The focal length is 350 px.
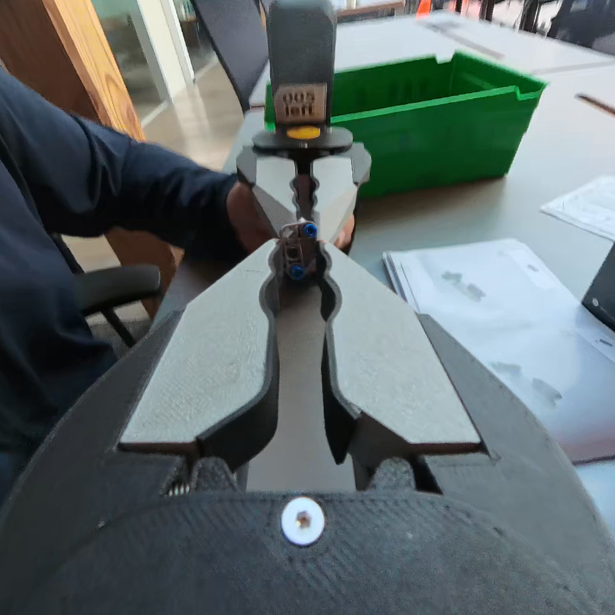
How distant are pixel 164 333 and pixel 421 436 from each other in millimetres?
62

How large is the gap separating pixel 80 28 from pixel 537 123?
3.036 feet

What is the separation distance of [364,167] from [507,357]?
15.6cm

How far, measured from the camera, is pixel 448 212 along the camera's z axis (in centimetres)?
38.0

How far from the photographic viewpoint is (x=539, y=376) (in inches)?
8.81

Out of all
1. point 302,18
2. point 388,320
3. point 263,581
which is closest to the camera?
point 263,581

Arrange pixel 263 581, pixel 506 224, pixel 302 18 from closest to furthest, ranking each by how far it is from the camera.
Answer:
pixel 263 581 < pixel 302 18 < pixel 506 224

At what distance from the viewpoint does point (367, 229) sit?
14.73 inches

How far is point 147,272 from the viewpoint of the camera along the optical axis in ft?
1.677

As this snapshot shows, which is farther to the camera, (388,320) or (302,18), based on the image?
(302,18)

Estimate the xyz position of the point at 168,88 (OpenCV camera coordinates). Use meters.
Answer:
(-1.615, -2.568, 3.881)

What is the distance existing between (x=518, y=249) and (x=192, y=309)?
32.2 cm

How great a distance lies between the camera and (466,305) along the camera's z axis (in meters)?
0.278

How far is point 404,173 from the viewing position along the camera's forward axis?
0.393 m

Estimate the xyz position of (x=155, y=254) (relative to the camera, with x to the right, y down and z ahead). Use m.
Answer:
(-0.475, -0.174, 1.091)

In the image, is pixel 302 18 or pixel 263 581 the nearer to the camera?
pixel 263 581

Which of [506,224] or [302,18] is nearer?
[302,18]

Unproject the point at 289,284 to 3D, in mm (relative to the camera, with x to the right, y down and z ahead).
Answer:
(-16, -24, 329)

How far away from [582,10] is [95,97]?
1.665m

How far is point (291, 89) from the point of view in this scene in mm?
243

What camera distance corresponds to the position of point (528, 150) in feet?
1.500

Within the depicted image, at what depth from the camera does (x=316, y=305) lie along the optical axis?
306 mm

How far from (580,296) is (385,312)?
264 millimetres
